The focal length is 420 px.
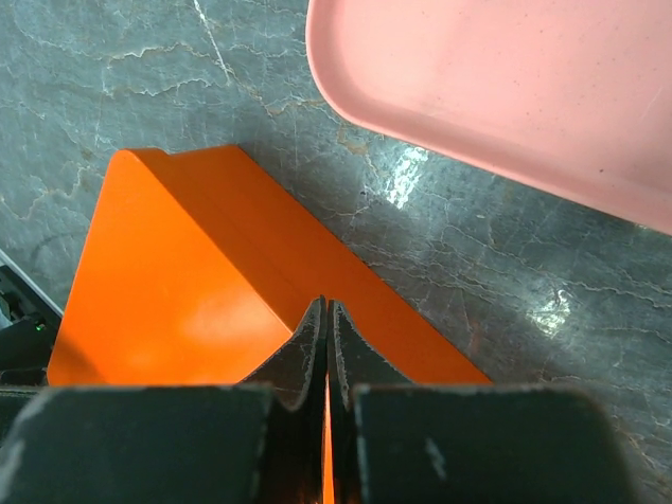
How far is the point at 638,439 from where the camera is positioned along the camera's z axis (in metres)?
0.163

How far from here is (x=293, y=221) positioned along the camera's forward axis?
19.7 cm

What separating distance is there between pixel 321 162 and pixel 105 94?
0.169 metres

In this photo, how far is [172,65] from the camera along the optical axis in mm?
227

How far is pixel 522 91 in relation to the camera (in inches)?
5.63

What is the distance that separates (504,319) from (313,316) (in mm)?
94

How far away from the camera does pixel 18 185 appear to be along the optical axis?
374 millimetres

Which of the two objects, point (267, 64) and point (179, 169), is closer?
point (179, 169)

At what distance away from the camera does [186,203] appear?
0.530 ft

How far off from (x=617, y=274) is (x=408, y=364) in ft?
0.275

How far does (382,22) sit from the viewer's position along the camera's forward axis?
16.0 cm

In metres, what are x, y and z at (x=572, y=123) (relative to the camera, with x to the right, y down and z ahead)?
(0.079, -0.043, 0.138)

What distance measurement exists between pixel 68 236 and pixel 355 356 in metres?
0.354

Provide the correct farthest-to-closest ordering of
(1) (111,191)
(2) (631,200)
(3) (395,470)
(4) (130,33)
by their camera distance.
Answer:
1. (4) (130,33)
2. (1) (111,191)
3. (2) (631,200)
4. (3) (395,470)

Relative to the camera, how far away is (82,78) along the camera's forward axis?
273 millimetres

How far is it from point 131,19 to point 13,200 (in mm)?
262

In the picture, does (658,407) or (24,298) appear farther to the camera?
(24,298)

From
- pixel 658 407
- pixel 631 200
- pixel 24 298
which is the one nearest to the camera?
pixel 631 200

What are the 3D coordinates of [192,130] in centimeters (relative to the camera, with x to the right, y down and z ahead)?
(-8.2, -6.9, 23.5)

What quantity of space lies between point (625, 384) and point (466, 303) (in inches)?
2.59

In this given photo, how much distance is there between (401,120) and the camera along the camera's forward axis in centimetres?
16.5

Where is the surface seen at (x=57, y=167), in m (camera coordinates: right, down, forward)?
(-0.222, -0.067, 0.326)
